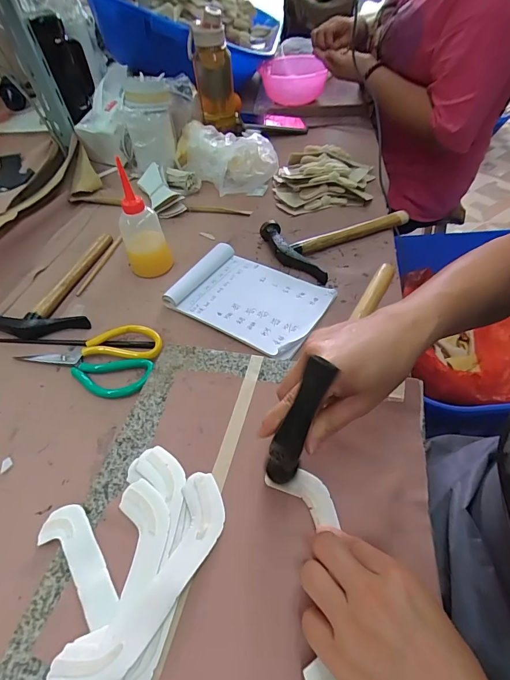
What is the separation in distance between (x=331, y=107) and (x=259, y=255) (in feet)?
2.21

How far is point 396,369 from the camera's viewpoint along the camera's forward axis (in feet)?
0.91

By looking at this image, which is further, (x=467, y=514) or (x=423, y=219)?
(x=423, y=219)

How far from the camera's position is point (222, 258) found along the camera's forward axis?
586 mm

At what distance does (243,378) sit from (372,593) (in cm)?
23.8

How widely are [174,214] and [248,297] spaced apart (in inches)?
11.12

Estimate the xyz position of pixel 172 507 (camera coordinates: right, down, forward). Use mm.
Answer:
(-72, 145, 327)

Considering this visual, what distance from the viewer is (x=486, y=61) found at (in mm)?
732

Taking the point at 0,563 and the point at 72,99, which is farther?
the point at 72,99

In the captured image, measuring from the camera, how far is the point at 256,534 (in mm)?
310

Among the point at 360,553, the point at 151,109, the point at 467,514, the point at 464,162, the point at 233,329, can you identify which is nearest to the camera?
the point at 360,553

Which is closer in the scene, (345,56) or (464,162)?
(345,56)

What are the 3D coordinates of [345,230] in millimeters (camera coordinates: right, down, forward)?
(146, -178, 611)

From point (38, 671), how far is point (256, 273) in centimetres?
47.6

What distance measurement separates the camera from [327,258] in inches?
23.23

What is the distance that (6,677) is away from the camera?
264mm

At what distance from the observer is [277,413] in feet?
0.94

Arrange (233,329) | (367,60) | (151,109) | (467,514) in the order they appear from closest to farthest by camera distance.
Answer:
(467,514) < (233,329) < (151,109) < (367,60)

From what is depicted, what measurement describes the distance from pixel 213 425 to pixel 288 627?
0.587ft

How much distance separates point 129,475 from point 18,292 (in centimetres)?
38.5

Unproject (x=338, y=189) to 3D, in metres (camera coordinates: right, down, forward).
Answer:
(0.151, -0.270, 0.677)

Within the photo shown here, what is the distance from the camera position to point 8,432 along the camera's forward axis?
16.60 inches

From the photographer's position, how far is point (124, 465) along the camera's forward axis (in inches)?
14.27
